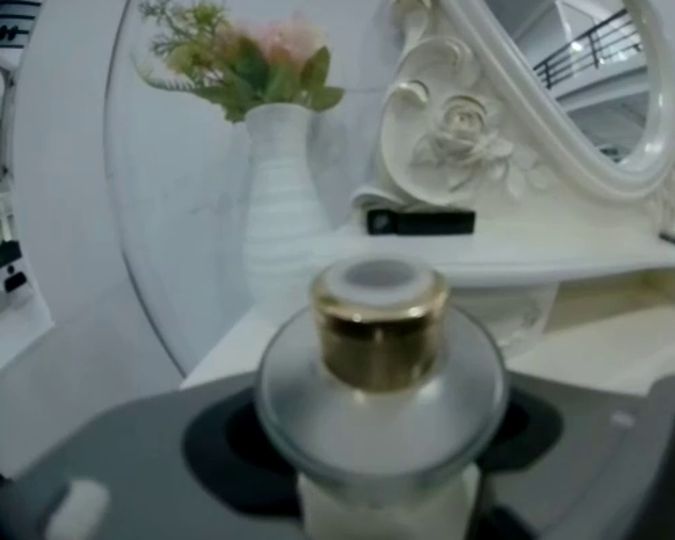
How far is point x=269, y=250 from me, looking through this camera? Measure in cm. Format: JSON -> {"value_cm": 17}
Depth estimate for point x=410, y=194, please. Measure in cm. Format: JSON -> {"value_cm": 19}
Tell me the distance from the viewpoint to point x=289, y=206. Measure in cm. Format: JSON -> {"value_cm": 16}
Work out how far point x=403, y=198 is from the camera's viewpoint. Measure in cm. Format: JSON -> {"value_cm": 19}
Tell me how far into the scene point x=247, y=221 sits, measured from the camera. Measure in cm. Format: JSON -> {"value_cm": 18}
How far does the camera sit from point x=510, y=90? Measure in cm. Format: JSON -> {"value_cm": 12}
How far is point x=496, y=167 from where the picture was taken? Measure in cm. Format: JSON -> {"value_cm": 16}
